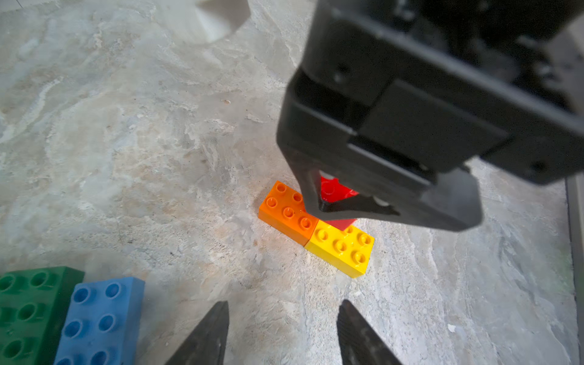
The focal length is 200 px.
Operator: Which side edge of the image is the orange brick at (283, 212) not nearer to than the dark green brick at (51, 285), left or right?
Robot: left
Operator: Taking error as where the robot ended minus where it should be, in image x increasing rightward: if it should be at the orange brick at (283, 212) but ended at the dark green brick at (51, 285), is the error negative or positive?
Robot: negative
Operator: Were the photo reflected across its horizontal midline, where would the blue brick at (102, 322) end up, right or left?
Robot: left
